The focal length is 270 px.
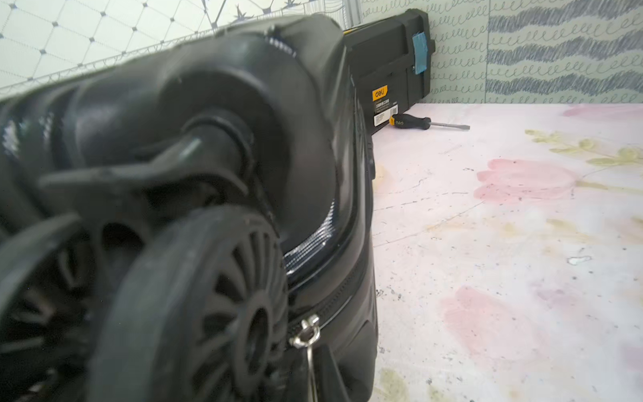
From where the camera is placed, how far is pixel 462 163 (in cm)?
40.9

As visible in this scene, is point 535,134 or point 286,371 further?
point 535,134

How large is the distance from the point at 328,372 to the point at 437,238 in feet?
0.866

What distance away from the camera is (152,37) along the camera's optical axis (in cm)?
51.1

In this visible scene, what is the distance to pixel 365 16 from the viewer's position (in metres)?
0.730

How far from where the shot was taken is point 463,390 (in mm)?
179

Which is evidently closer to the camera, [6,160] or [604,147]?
[6,160]

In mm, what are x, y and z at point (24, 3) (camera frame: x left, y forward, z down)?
(446, 403, -277)

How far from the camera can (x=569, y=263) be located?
0.235 metres

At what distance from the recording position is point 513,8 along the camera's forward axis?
512 millimetres

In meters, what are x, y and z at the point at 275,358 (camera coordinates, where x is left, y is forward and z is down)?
(0.012, 0.067, 0.038)

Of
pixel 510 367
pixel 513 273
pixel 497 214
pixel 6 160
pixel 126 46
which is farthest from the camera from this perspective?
pixel 126 46

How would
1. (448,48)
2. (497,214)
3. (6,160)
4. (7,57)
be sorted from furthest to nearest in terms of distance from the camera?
(448,48), (7,57), (497,214), (6,160)

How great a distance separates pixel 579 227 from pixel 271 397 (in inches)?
12.84

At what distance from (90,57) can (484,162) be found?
0.659 metres

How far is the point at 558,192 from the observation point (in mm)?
307

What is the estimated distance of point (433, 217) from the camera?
1.071ft

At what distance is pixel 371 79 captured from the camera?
0.550 m

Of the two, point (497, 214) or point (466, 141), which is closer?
point (497, 214)

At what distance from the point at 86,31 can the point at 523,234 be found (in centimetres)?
69.0

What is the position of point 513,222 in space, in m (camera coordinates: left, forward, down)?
(-0.204, 0.289, 0.022)

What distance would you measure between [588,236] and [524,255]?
5.9cm

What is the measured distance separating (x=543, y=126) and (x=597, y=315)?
0.338 metres
